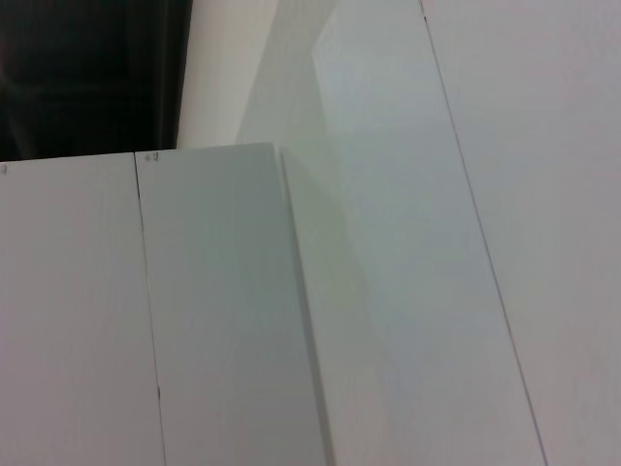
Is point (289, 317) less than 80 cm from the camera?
nope
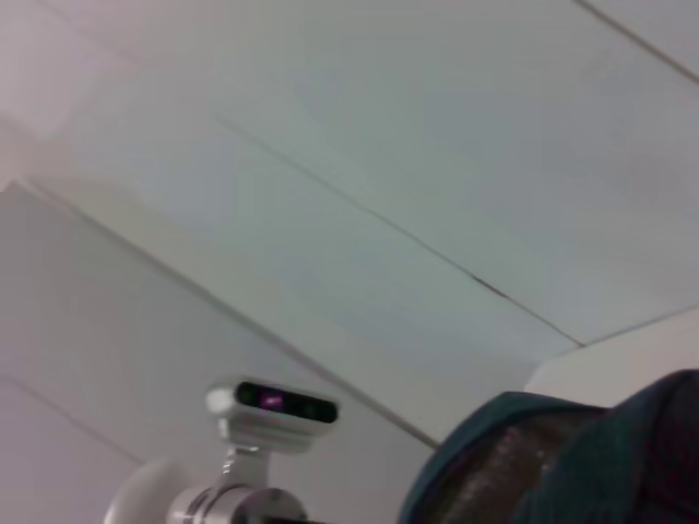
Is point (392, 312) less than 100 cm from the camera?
yep
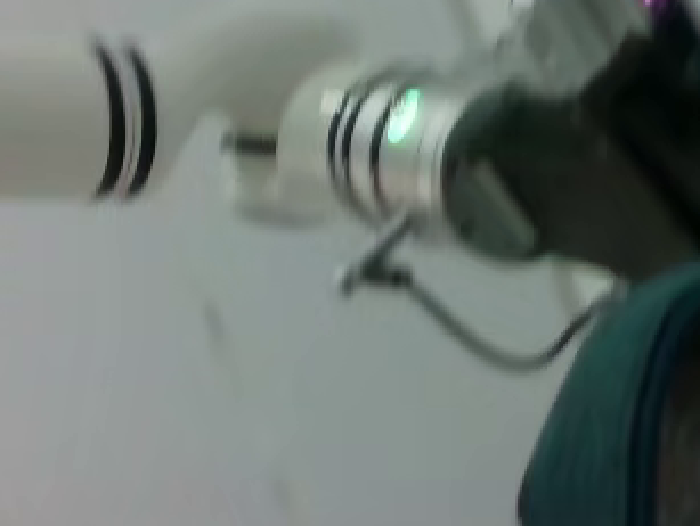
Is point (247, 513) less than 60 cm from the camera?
nope
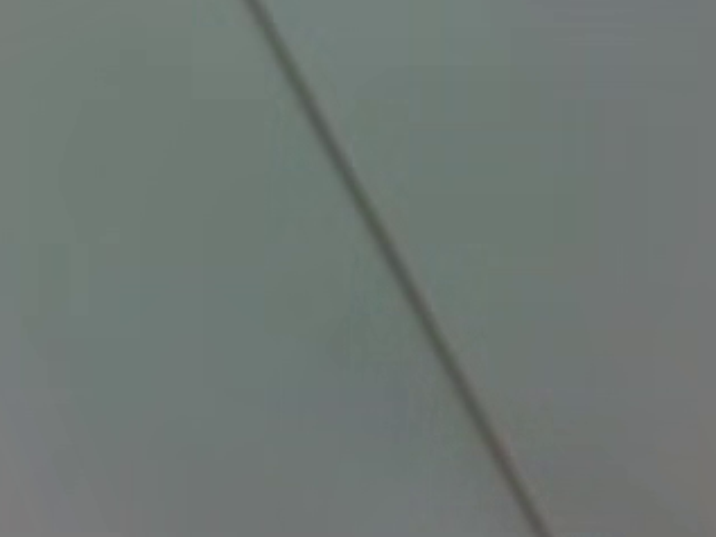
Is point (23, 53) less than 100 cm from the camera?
yep
